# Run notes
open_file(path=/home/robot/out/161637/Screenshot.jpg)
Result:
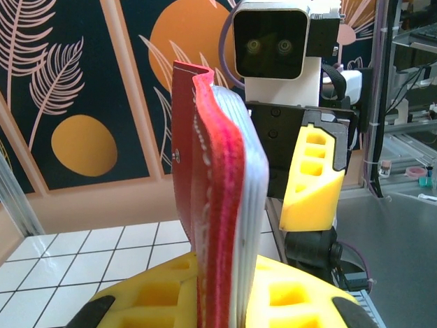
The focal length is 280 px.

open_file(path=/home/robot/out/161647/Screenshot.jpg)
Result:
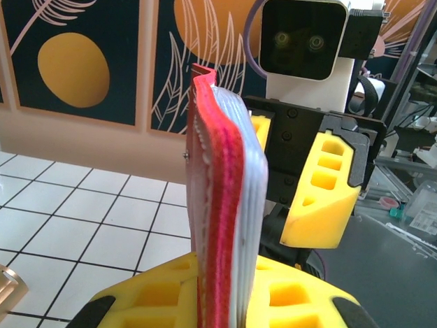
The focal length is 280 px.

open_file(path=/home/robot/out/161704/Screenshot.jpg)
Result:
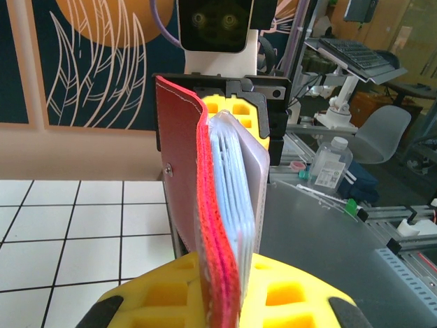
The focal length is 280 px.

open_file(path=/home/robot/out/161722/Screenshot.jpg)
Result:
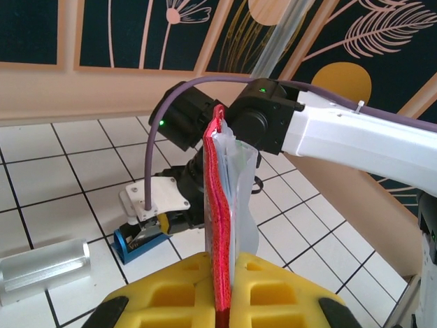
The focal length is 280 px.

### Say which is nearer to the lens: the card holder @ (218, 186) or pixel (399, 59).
the card holder @ (218, 186)

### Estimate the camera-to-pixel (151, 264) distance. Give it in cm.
45.6 centimetres

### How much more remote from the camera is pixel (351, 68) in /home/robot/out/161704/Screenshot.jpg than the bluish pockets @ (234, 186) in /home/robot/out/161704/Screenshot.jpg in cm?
53.6 centimetres

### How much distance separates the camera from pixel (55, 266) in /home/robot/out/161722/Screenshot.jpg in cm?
37.5 centimetres

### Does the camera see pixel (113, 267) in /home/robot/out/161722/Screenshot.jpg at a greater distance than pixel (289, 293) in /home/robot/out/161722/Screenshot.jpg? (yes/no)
yes

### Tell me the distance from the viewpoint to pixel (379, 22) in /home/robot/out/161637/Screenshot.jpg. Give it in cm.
60.8 centimetres

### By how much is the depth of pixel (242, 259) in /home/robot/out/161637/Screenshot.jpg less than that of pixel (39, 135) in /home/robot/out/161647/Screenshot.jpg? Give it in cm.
70.1 centimetres

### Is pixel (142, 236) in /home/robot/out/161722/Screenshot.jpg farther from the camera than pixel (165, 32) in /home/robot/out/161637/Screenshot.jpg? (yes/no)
no

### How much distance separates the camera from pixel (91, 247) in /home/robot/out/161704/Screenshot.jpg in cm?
50.6 centimetres

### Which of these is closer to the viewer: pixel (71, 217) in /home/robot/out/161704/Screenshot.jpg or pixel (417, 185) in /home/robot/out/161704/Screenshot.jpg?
pixel (71, 217) in /home/robot/out/161704/Screenshot.jpg

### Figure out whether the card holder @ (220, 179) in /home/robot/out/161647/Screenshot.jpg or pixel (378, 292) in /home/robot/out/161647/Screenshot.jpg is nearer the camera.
the card holder @ (220, 179) in /home/robot/out/161647/Screenshot.jpg

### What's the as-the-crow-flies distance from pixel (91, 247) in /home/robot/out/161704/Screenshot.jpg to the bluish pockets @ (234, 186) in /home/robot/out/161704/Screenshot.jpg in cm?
52.1 centimetres

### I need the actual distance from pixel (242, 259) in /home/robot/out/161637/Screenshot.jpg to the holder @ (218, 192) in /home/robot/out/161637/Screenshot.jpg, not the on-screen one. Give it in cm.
1.6 centimetres

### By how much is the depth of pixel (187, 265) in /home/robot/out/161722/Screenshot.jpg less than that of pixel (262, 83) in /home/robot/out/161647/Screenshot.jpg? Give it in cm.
59.1 centimetres

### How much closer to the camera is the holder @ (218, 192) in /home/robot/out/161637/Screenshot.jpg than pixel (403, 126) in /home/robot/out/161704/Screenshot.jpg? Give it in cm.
132.8 centimetres

